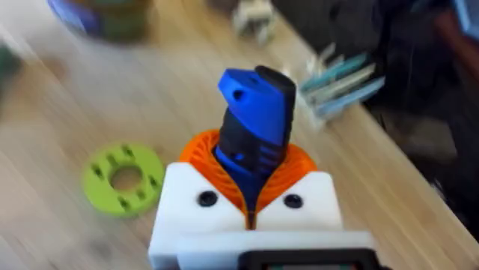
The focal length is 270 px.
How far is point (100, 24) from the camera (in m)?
0.35
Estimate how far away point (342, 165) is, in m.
0.48
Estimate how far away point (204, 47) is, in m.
0.46
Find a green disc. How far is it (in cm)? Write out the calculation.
Pixel: (120, 202)
Edge pixels: (123, 144), (123, 216)
Size in the image = 216 - 144 = 72 px
Real size: about 8.5 cm
Depth = focal length * real size / size in the image = 270 * 8.5 / 72 = 31.9 cm
